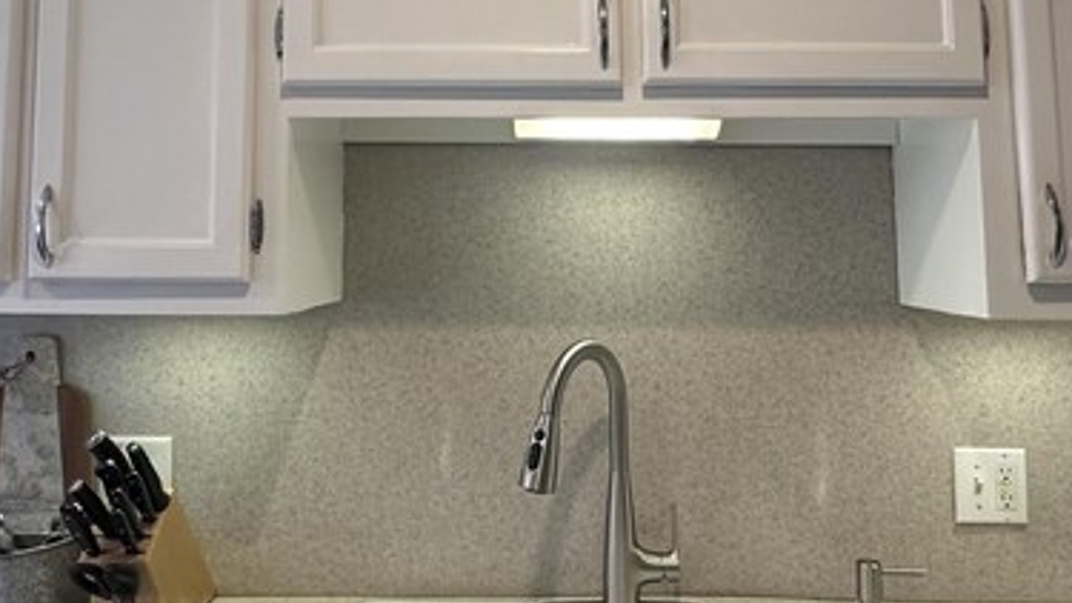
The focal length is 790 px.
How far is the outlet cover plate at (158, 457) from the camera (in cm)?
133.5
